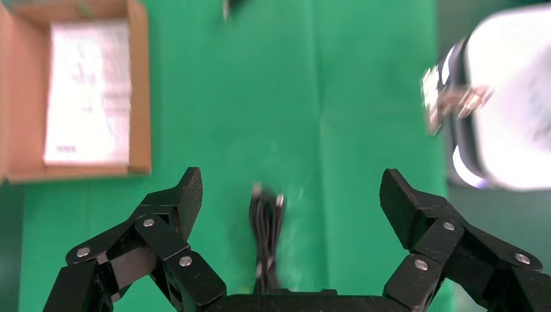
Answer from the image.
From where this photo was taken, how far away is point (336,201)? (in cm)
35.6 cm
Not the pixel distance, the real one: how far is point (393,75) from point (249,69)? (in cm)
18.8 cm
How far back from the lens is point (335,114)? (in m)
0.366 m
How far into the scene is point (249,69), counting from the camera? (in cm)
38.5 cm
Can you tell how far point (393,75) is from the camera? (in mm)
362 mm
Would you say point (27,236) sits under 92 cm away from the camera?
yep
